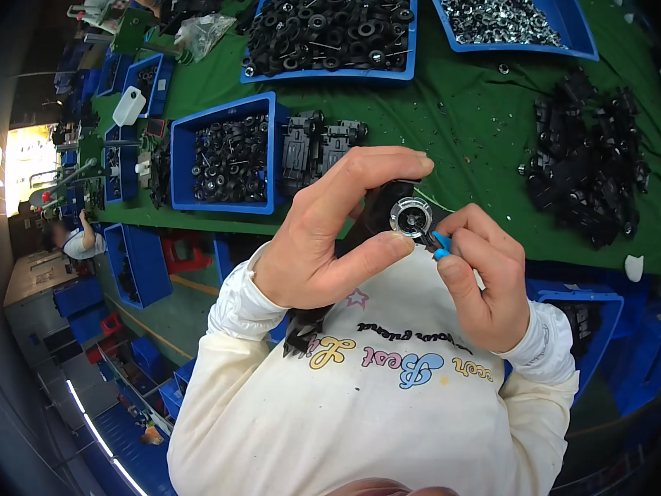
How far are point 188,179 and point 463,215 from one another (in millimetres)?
1029

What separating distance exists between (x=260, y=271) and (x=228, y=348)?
0.150m

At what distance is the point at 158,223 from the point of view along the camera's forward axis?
1.107 m

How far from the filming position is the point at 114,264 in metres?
1.727

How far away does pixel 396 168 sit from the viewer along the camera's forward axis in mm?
129

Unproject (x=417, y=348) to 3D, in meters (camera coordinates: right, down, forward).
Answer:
(0.083, 0.096, 0.221)

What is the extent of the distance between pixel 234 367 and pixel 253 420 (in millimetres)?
104

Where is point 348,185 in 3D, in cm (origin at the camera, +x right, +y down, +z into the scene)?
(0.9, -3.3, 13.3)

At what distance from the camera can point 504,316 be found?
0.147 meters

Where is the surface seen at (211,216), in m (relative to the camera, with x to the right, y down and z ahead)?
(-0.461, -0.121, 0.914)

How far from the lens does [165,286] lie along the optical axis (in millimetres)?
1655

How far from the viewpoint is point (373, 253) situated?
15.0 centimetres

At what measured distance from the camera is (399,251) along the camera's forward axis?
146 mm

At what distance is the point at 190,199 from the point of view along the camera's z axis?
0.867 meters

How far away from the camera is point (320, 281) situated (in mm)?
163
